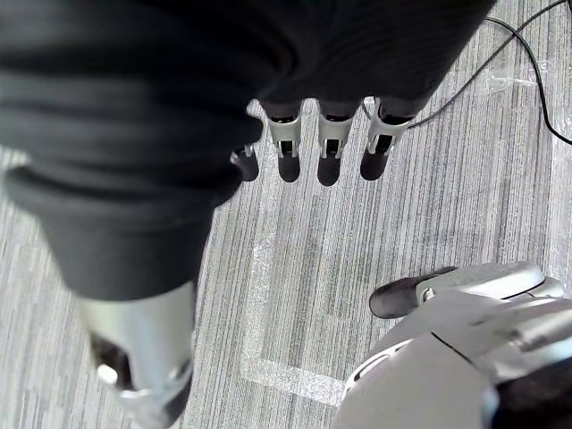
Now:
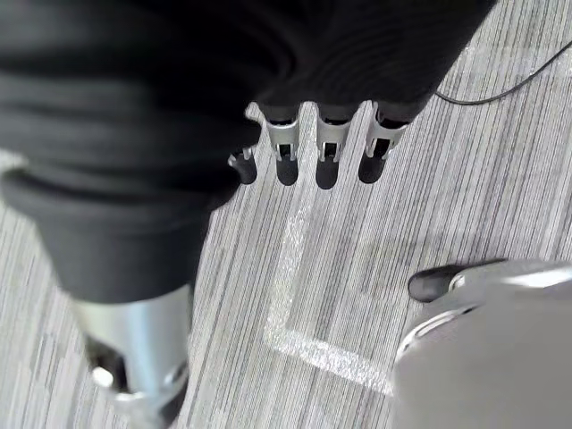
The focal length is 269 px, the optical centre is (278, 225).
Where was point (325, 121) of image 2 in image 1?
on the gripper
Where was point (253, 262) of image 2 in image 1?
[224, 294]
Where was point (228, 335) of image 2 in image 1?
[205, 372]
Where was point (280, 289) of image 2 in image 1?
[252, 319]
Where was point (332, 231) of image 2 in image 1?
[295, 256]
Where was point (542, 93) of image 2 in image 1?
[466, 115]
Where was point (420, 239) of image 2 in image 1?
[375, 256]
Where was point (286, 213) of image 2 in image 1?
[252, 243]
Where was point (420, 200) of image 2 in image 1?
[371, 221]
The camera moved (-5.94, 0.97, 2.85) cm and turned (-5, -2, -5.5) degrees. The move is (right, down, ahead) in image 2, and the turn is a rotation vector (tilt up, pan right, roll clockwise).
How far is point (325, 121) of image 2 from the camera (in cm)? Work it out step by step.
In image 1: it moves with the camera, so can't triangulate
Estimated depth ≈ 12.8 cm
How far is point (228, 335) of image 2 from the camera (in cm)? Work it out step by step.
In image 1: (205, 372)
Lens distortion: small
Corrected for the turn = (205, 372) rotated by (5, 2, 5.5) degrees = (206, 335)
Shift in x = 206 − 228 = -22 px
Pixels from centre = 206 − 278 = -72 px
Depth = (focal length × move right − pixels from centre × move ahead) / shift = (269 × (-5.94) − (-72) × 2.85) / (-22) = (-1597.86 − (-205.2)) / (-22) = -1392.66 / (-22) = 63.3 cm
